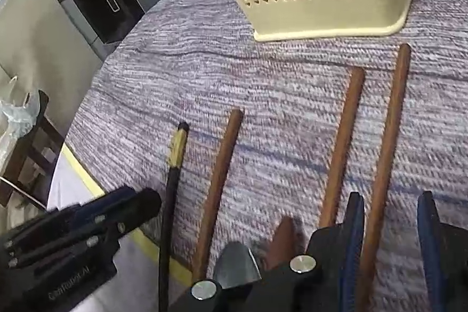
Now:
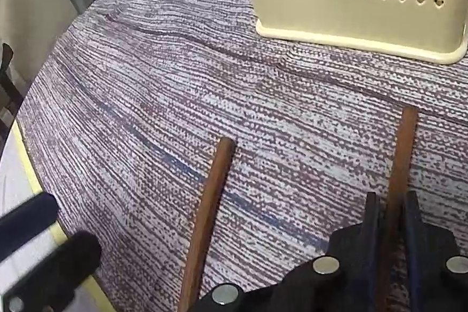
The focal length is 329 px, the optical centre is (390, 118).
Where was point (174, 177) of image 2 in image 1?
[201, 144]
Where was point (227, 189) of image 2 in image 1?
[238, 142]
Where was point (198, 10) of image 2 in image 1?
[210, 32]
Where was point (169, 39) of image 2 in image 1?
[191, 56]
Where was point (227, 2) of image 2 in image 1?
[232, 23]
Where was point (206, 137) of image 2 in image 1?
[223, 113]
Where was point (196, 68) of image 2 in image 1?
[213, 70]
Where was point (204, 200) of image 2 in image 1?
[221, 153]
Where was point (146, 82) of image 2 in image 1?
[177, 88]
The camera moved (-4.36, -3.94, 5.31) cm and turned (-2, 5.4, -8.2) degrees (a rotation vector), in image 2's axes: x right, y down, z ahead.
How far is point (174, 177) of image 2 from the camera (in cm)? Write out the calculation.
In image 1: (201, 144)
Lens distortion: too large to triangulate
Depth ≈ 13.7 cm
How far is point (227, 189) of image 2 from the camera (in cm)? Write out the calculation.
In image 1: (238, 142)
Lens distortion: too large to triangulate
Depth ≈ 13.4 cm
